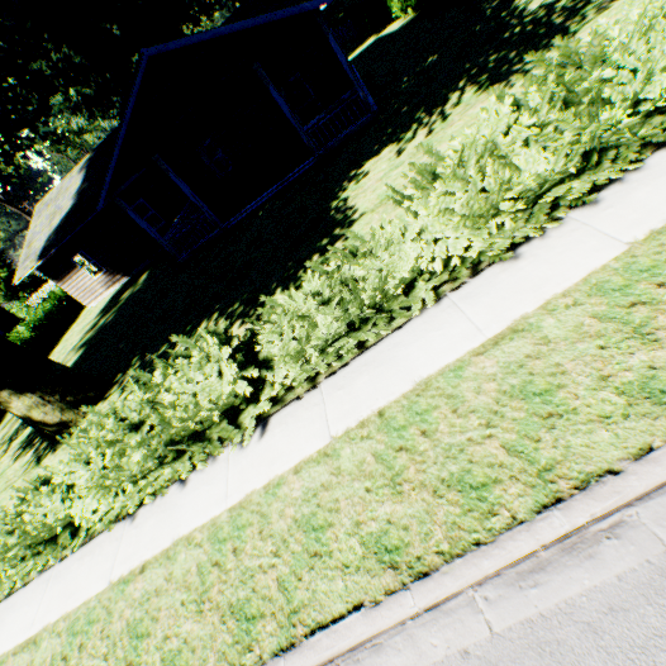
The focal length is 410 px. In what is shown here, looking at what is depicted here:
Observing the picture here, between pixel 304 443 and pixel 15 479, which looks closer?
pixel 304 443

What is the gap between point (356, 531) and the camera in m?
3.97

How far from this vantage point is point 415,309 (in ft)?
18.2

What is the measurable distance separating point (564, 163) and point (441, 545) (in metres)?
4.42

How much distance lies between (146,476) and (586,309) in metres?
6.74

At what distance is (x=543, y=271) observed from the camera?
4.74 meters

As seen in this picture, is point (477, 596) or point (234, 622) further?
point (234, 622)

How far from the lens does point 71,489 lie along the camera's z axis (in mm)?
6958

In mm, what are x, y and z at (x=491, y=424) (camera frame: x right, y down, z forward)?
(1539, 893, 3830)

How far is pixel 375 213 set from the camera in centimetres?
913

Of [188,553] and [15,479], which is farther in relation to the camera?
[15,479]

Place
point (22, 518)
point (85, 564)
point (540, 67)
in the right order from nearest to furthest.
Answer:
point (540, 67) → point (85, 564) → point (22, 518)

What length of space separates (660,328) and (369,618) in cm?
355

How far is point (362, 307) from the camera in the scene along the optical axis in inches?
231

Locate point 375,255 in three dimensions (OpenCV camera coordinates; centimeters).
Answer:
(63, -112, 593)

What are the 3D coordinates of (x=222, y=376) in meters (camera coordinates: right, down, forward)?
(-1.68, 0.68, 6.24)

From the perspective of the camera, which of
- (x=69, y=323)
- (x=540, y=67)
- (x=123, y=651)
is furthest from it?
(x=69, y=323)

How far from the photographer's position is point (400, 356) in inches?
208

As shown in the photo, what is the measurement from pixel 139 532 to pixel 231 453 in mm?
1866

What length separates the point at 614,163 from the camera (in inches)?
204

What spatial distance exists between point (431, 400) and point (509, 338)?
1.10 metres

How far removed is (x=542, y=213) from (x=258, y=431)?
493 cm

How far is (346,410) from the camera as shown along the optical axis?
17.2 feet
